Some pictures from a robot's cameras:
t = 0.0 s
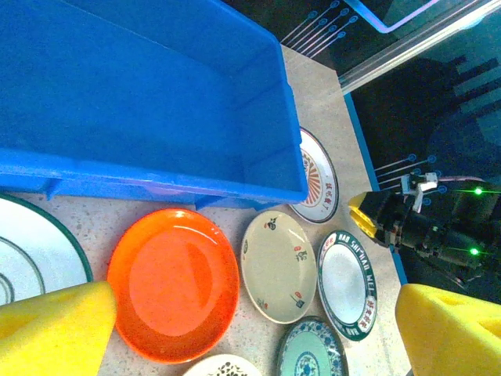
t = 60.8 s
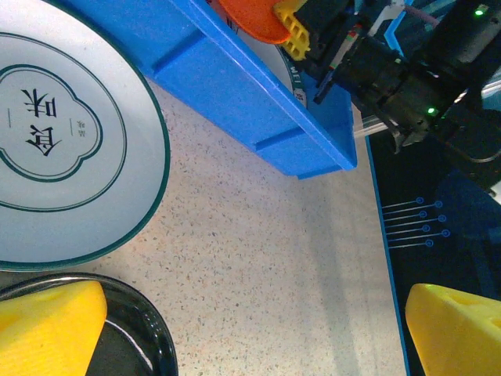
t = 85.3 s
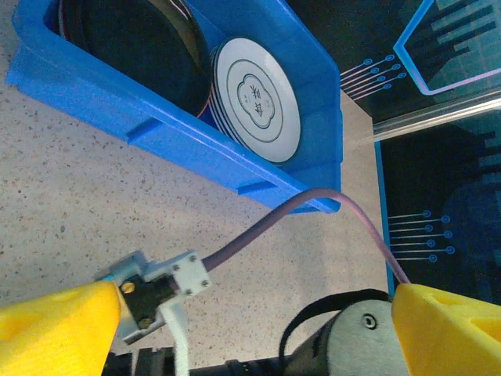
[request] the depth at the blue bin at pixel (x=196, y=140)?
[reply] roughly 263 millimeters
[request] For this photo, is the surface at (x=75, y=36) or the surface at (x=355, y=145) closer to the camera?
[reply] the surface at (x=75, y=36)
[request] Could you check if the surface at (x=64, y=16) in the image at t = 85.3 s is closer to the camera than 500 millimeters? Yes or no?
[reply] yes
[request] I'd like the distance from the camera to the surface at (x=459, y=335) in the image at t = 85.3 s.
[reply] roughly 64 millimeters
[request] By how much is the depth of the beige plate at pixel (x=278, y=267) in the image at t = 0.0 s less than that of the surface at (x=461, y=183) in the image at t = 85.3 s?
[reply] 291 millimeters
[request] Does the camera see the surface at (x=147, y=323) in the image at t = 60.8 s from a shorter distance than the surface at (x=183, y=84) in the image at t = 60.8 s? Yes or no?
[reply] yes
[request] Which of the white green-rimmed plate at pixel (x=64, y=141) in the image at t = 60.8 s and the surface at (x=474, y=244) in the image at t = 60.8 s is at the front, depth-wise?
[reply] the white green-rimmed plate at pixel (x=64, y=141) in the image at t = 60.8 s
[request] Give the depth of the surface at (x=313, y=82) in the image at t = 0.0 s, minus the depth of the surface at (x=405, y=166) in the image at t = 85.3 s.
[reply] -140 millimeters
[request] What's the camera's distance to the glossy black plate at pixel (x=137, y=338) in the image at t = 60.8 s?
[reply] roughly 203 millimeters
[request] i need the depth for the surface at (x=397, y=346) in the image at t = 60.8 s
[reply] roughly 643 millimeters
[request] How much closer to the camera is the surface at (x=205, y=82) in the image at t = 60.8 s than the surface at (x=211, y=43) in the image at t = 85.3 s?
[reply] 128 millimeters
